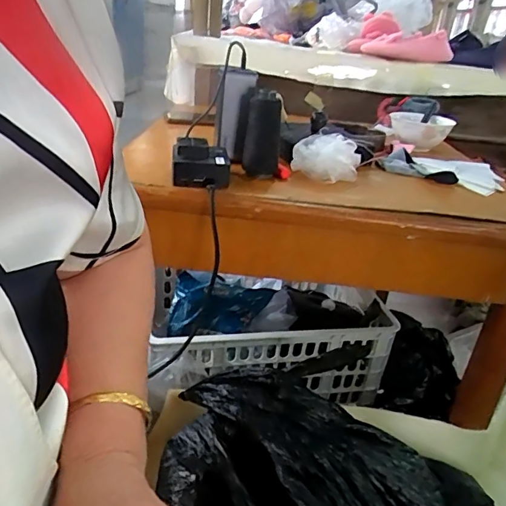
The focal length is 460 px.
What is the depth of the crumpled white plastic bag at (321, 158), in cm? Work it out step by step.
Edge pixels: (291, 161), (360, 161)
Actual span ≈ 9.8 cm
Span in the image = 360 - 291 = 69 px
Depth = focal length * actual span / span in the image = 460 * 9.8 / 69 = 65.3 cm
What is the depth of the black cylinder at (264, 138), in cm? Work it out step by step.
Edge pixels: (269, 91), (257, 177)
Actual span ≈ 11.5 cm
Span in the image = sqrt((269 - 257)^2 + (177 - 91)^2) = 87 px
Depth = focal length * actual span / span in the image = 460 * 11.5 / 87 = 60.8 cm
